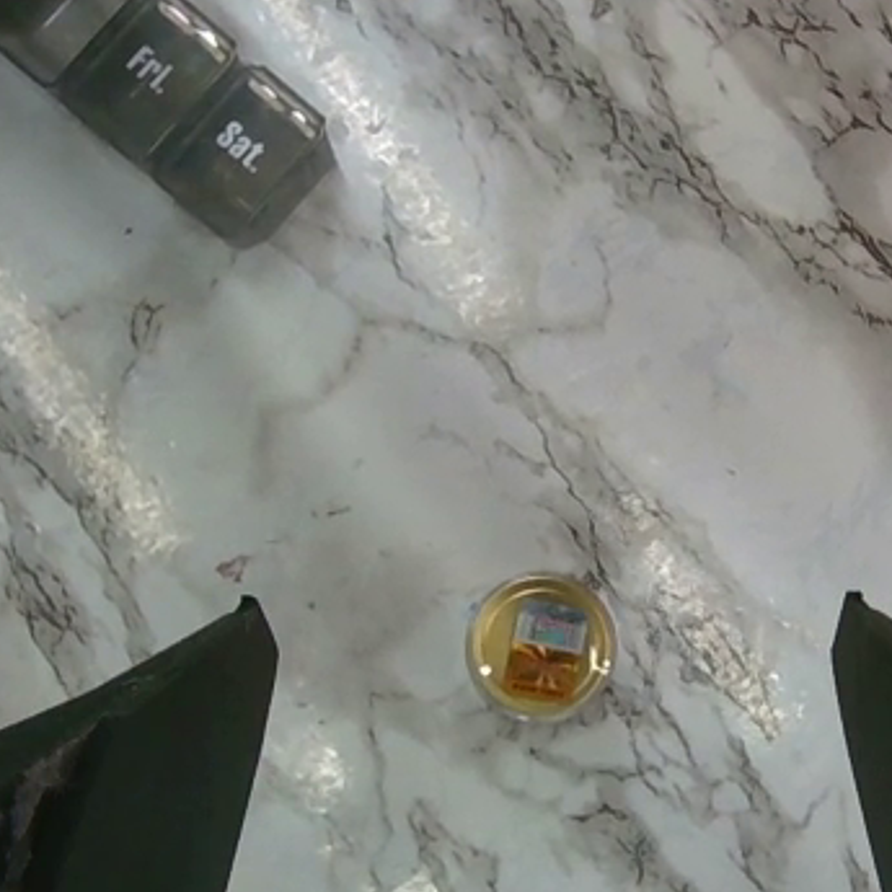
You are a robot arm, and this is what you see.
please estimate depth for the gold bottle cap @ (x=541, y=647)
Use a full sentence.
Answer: The distance from the camera to the gold bottle cap @ (x=541, y=647) is 263 millimeters.
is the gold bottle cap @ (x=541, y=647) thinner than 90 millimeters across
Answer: yes
